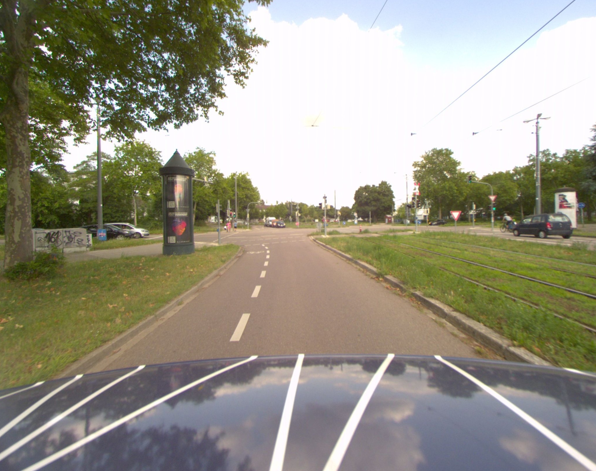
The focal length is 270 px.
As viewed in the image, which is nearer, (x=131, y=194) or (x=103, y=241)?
(x=103, y=241)

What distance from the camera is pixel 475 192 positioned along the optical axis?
6545cm

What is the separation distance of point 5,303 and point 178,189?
27.8 feet

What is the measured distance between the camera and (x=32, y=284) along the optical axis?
6.60 meters

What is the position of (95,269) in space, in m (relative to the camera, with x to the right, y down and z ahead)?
(-7.13, 1.19, 9.53)

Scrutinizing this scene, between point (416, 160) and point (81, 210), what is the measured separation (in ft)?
225

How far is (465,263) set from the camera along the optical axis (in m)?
9.11

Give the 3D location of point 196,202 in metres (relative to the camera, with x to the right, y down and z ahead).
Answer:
(-18.30, -6.01, 48.10)

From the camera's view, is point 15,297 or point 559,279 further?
point 559,279

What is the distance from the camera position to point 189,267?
9437mm

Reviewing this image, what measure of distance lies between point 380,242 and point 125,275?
539 inches

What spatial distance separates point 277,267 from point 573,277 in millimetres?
8400

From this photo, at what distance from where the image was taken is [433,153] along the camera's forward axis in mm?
62792

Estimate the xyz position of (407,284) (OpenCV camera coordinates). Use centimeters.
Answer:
(226, 99, 551)

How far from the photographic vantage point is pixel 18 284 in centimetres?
639

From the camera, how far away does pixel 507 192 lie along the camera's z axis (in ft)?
232

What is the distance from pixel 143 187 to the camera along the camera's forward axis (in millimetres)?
38344

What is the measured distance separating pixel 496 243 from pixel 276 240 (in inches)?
570

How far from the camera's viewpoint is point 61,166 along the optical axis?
59.5 feet

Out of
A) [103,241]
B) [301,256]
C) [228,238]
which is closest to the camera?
[301,256]

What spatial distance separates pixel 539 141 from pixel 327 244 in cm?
2431

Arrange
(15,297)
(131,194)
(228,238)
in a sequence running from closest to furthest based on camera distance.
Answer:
1. (15,297)
2. (228,238)
3. (131,194)

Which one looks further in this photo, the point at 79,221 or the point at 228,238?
the point at 79,221
